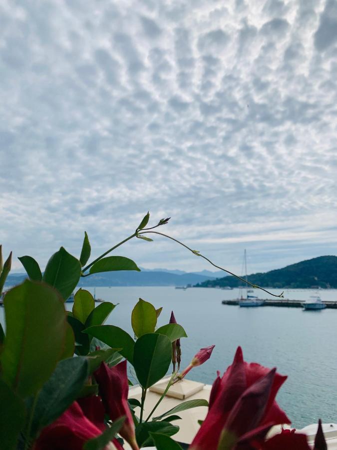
The camera's distance to the plant stem @ (211,263) comes out to 66 centimeters.
